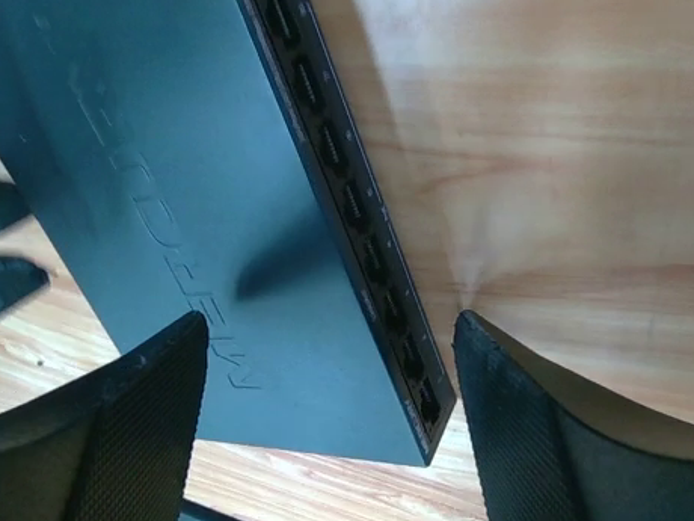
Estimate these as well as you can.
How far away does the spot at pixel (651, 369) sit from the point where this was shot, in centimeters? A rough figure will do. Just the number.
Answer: 14
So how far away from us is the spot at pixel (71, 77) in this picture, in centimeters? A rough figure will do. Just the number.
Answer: 13
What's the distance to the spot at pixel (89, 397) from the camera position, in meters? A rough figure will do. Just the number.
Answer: 0.09
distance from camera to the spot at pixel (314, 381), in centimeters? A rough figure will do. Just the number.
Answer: 15
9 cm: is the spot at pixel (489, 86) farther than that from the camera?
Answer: yes
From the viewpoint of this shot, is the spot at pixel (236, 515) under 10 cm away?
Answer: no
